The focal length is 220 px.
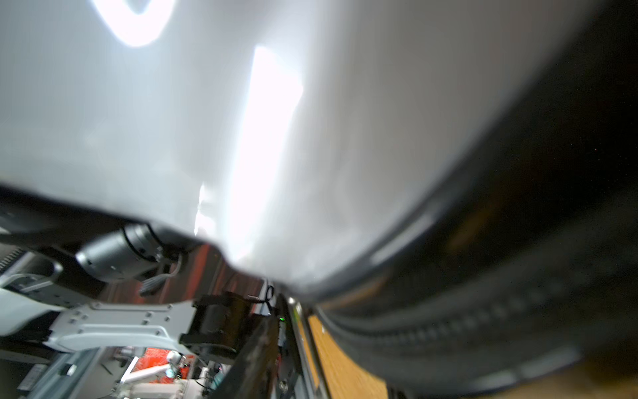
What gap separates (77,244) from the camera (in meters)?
0.174

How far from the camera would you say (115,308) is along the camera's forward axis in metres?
0.314

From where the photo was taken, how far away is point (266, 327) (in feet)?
0.291

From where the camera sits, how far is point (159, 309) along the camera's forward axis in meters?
0.322

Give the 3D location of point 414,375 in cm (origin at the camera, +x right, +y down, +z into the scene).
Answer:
(2.8, 4.9, 6.6)

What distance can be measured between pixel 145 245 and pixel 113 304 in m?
0.240

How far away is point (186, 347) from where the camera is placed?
30.6cm

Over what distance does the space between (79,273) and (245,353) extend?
196mm

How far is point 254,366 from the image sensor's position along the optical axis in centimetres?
7.1

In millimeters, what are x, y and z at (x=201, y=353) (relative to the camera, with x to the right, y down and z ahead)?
(-165, 204, 314)

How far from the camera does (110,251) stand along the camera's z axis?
0.174 meters

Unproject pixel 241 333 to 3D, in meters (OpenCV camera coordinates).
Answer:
(-0.120, 0.196, 0.347)

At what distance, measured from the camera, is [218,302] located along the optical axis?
344mm

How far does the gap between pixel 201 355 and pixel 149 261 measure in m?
0.211

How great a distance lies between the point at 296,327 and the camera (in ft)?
1.220
